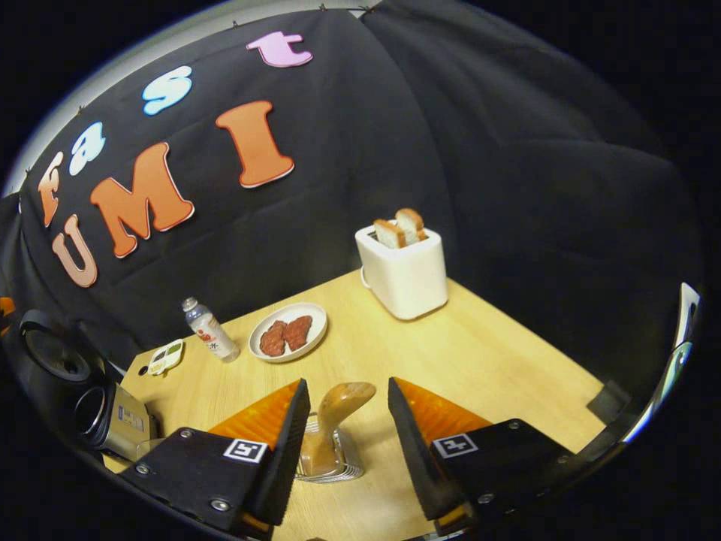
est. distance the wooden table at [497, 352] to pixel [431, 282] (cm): 18.0
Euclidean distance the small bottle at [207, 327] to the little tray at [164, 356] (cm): 36.0
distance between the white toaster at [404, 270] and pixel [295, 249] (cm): 41.6
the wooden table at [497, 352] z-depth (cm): 31.7
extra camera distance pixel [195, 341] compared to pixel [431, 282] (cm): 20.9
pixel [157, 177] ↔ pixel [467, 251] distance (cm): 106.2
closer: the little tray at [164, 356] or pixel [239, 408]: pixel [239, 408]
